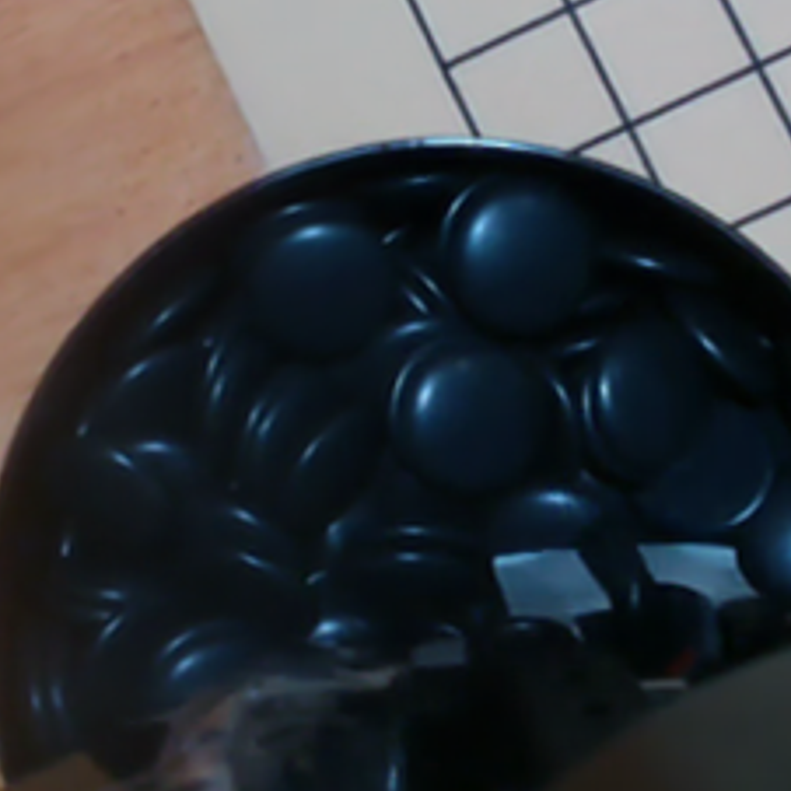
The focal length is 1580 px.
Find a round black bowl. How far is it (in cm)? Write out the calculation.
Pixel: (449, 358)
Opposite edges: (363, 153), (460, 633)
Span in the image = sqrt((460 - 363)^2 + (633 - 153)^2) = 490 px
Real span: about 6.9 cm
Distance = focal length * real span / span in the image = 1580 * 6.9 / 490 = 22.2 cm
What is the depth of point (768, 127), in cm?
26.5
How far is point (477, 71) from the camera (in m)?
0.269
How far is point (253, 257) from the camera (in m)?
0.227
